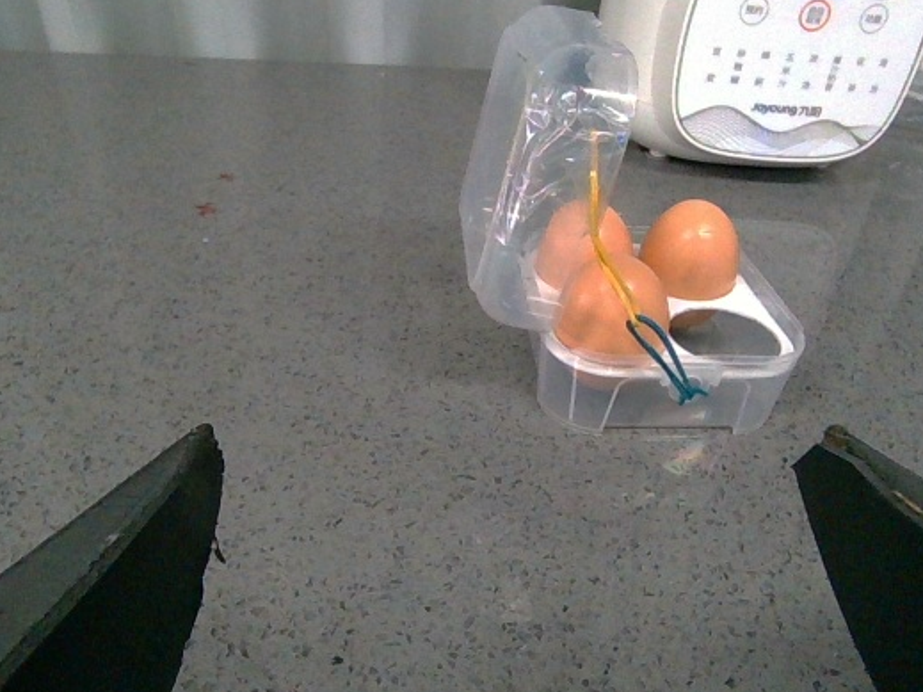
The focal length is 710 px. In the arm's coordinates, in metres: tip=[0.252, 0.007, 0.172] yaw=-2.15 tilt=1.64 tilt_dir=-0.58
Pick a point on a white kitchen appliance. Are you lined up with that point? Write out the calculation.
White kitchen appliance: at (788, 24)
Spot straight below the gripper: below the picture
Gap right in the picture ≈ 0.198 m
Gap up in the picture ≈ 0.375 m
Picture right, in the arm's axes = (cos(yaw), sin(yaw)) = (cos(-2.15), sin(-2.15)) = (-0.547, -0.837)
Picture up, in the arm's axes = (-sin(yaw), cos(yaw)) = (0.837, -0.547)
Move = gap right · picture right + gap up · picture up = 0.198 · (-0.547, -0.837) + 0.375 · (0.837, -0.547) = (0.206, -0.371) m
Target = tip + move = (0.252, 0.007) + (0.206, -0.371) = (0.458, -0.364) m
Distance to move = √(0.206² + (-0.371)²) = 0.424 m
Lined up (within 0.02 m)? 0.424 ≥ 0.02, so no
